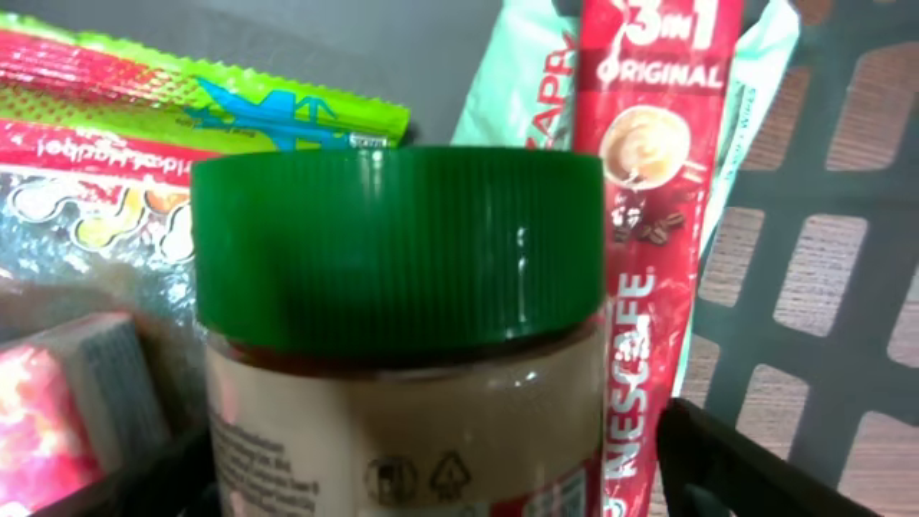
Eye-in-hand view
Q: Which way should you move, and how far in each direction, so you point directly at the green-lidded jar at (395,259)? A rough figure will do.
A: left: 1 centimetre, then up: 5 centimetres
